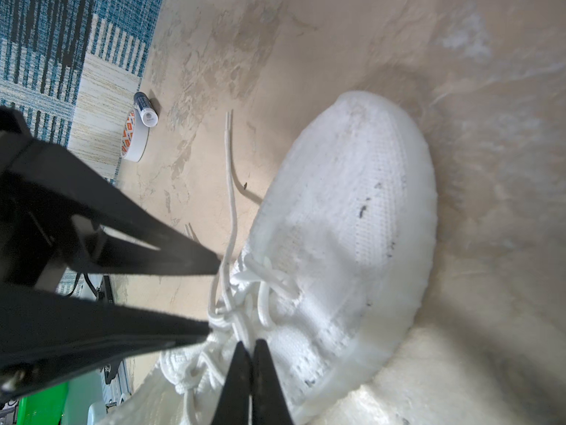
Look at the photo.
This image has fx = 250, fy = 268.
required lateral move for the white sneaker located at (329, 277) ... right
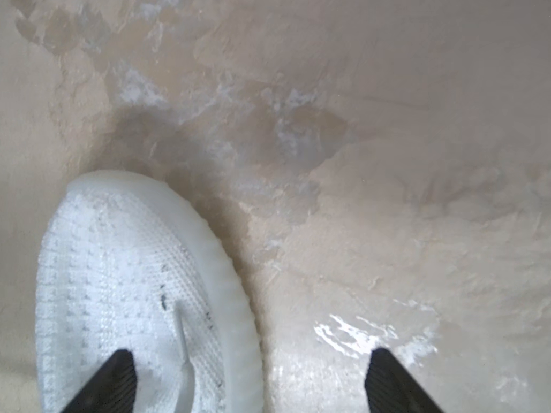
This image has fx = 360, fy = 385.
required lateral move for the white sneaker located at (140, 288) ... left
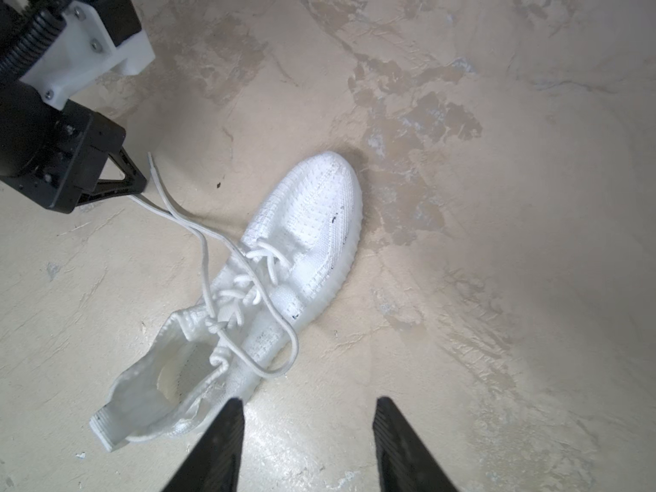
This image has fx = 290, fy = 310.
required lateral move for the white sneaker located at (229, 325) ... left
